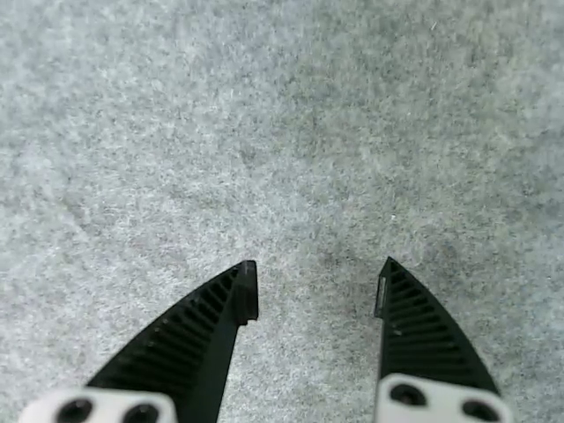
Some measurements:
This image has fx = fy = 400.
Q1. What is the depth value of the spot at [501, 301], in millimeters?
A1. 179 mm or so.

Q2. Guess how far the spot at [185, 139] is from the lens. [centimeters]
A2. Somewhere near 16.1 cm.

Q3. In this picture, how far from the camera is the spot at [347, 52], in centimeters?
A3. Its depth is about 15.0 cm.

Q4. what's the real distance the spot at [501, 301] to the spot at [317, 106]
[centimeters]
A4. About 12.0 cm apart.

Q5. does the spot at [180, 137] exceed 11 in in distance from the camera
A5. No

